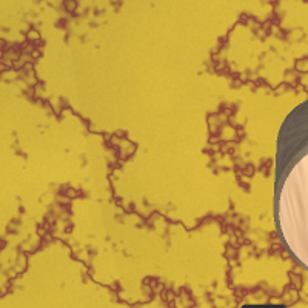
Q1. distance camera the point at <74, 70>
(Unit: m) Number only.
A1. 0.163

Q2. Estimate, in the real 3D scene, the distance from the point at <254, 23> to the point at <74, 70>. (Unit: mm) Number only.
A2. 49

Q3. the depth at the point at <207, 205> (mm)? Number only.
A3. 163

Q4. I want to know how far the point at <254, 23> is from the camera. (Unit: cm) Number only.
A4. 15.0

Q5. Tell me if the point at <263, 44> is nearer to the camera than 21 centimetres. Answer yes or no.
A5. yes

